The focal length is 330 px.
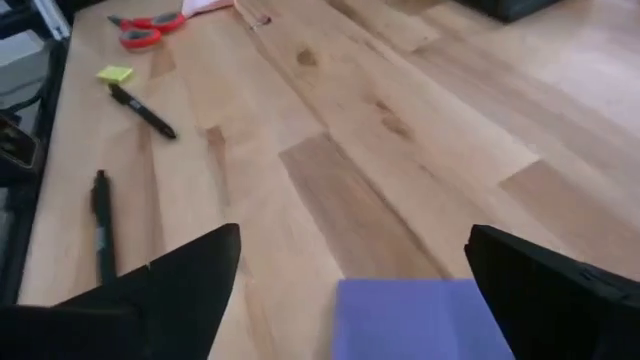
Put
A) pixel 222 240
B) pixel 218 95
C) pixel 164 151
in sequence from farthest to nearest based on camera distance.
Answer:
pixel 218 95 → pixel 164 151 → pixel 222 240

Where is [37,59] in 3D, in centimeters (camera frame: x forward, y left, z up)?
(44.4, 40.0, 16.7)

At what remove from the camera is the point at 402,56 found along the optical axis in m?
0.277

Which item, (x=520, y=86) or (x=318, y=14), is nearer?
(x=520, y=86)

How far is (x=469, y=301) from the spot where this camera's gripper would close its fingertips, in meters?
0.078

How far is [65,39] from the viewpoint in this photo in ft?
1.550

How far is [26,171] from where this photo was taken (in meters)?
0.255

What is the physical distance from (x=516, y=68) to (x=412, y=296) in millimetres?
192

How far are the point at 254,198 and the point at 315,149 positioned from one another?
54 mm

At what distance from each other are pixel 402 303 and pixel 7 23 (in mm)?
733

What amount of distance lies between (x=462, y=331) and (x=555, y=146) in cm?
12.6

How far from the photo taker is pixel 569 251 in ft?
0.505

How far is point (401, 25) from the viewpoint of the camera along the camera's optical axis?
30.9cm

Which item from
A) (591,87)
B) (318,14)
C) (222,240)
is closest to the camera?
(222,240)

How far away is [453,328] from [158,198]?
20.3cm

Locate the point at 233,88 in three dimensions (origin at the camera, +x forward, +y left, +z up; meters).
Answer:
(0.298, 0.086, 0.084)

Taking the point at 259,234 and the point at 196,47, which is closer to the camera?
the point at 259,234

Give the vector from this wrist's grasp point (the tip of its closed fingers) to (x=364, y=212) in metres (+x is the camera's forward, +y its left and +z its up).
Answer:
(0.080, -0.012, 0.000)

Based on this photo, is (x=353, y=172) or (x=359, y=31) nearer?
(x=353, y=172)

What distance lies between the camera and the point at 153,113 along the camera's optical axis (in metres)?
0.288

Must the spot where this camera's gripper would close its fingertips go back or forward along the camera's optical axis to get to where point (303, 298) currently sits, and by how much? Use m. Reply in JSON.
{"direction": "forward", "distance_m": 0.056}

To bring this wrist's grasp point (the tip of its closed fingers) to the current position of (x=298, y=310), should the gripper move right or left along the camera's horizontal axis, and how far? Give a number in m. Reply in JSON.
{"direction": "left", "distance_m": 0.025}

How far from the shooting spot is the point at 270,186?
8.50 inches

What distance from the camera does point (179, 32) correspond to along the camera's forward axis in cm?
40.3

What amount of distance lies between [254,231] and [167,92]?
0.203 m

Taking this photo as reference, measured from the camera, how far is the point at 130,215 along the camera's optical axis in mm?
224

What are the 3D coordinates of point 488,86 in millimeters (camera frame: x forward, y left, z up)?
(234, -118, 68)
